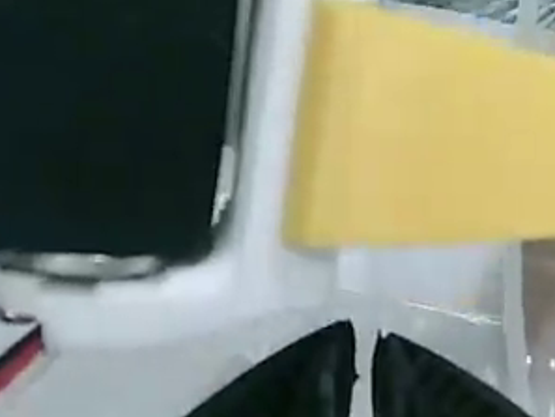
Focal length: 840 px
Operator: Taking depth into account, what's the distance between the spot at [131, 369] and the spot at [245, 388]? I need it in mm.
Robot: My estimate is 230 millimetres.
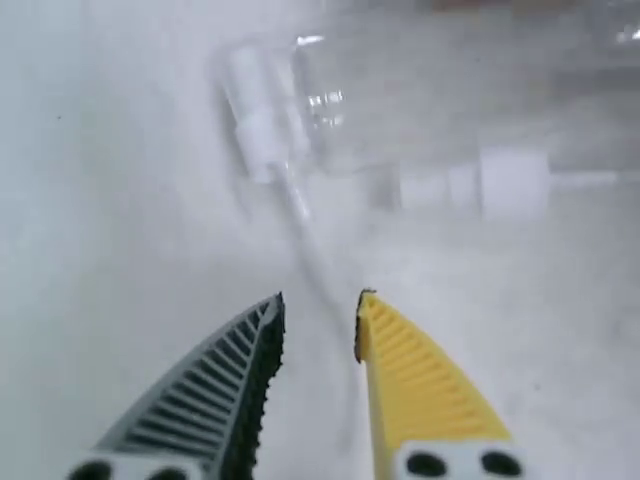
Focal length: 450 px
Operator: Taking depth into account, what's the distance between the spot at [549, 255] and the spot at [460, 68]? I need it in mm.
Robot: My estimate is 67 millimetres.
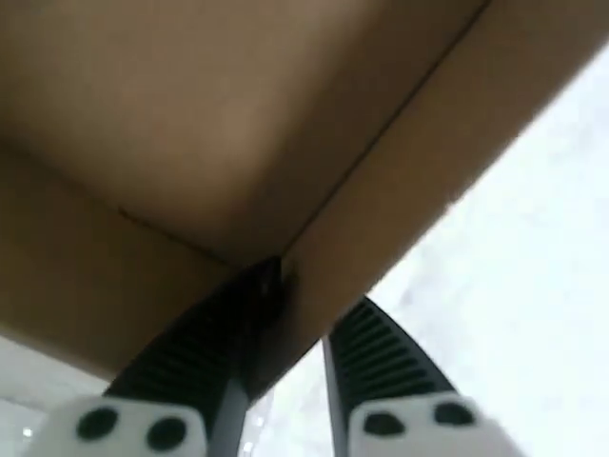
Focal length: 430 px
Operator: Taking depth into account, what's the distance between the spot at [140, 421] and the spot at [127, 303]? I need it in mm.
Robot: My estimate is 53 millimetres.
